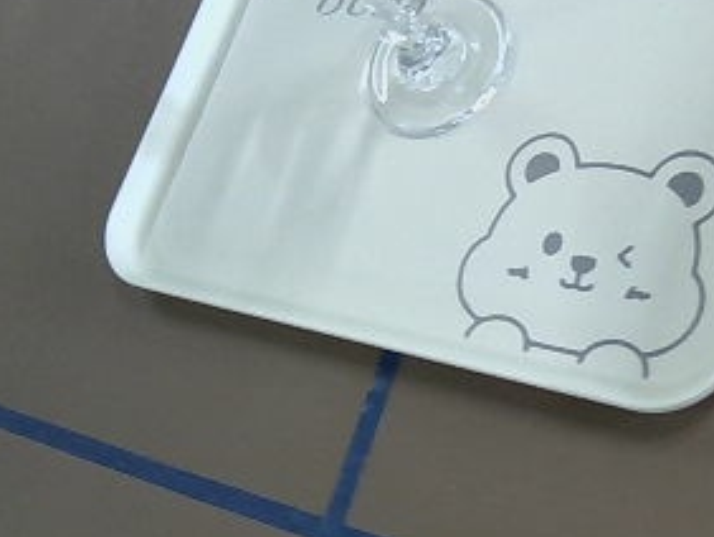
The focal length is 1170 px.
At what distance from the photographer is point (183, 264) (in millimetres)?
547

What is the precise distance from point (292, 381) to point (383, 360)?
4.3 centimetres

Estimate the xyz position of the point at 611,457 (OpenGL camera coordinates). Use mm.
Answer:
(90, -67, -405)

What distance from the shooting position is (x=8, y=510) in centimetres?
54.7

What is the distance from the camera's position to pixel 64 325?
57.8cm

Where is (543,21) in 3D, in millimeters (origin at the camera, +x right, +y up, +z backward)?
(79, 105, -497)

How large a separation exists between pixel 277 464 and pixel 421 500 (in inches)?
2.81

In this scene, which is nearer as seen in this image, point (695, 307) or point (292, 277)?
point (695, 307)

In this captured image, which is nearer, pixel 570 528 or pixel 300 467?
pixel 570 528

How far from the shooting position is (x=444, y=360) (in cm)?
44.5

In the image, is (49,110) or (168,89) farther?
(49,110)

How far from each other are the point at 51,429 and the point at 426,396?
0.630 ft

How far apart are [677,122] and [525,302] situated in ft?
0.298

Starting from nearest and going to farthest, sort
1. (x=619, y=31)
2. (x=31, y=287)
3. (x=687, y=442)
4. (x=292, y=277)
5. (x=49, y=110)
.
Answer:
(x=687, y=442)
(x=619, y=31)
(x=292, y=277)
(x=31, y=287)
(x=49, y=110)

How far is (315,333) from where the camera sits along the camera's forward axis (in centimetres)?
49.9

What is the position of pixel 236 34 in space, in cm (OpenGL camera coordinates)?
(-5.7, 11.3, -59.2)

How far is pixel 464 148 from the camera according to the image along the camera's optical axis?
19.42 inches

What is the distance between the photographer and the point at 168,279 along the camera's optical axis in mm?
543

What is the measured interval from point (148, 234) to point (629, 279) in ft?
0.788

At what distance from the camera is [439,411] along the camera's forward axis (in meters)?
0.451

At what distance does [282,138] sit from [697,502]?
0.263m

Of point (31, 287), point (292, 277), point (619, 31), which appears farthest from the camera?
point (31, 287)

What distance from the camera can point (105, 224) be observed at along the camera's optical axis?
59.1 cm
